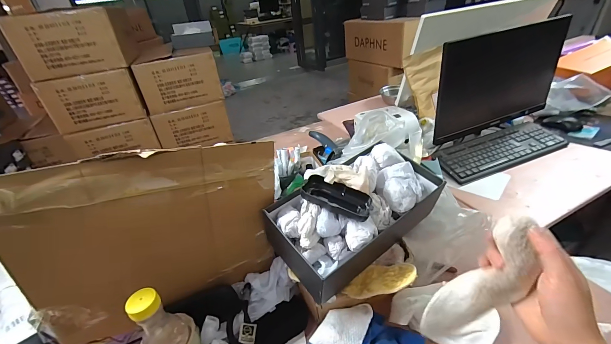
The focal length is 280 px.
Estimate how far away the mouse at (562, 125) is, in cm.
101.5
